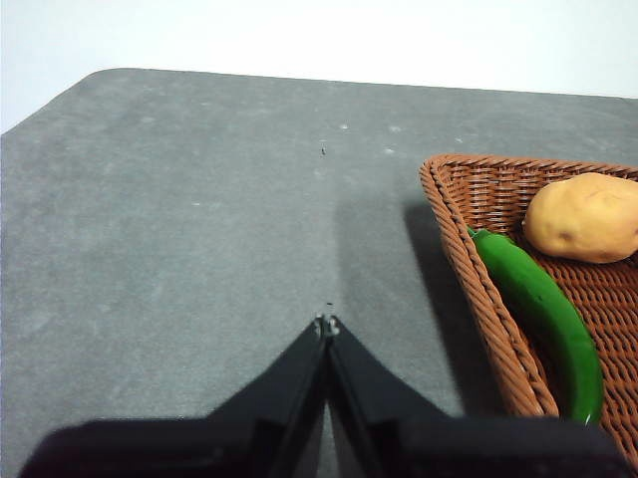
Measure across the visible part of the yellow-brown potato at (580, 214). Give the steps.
Physical size ≈ 6.2 cm
Opposite edges: (580, 174), (580, 261)
Size in pixels = 261 - 174 = 87 px
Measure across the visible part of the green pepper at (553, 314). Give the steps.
Physical size ≈ 2.9 cm
Opposite edges: (526, 329), (573, 305)
Size in pixels = √((573 - 526)² + (329 - 305)²) = 53 px
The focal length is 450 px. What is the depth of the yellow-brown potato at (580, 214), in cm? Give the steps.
Depth = focal length · physical size / size in pixels = 450 · 6.2 / 87 = 32.1 cm
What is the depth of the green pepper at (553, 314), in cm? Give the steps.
Depth = focal length · physical size / size in pixels = 450 · 2.9 / 53 = 24.6 cm
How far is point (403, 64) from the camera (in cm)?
73.3
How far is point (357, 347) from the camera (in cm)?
11.0
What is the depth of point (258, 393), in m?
0.087
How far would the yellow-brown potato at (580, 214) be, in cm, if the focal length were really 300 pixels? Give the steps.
Depth = focal length · physical size / size in pixels = 300 · 6.2 / 87 = 21.4 cm
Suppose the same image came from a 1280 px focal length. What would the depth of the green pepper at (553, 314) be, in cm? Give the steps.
Depth = focal length · physical size / size in pixels = 1280 · 2.9 / 53 = 70.0 cm
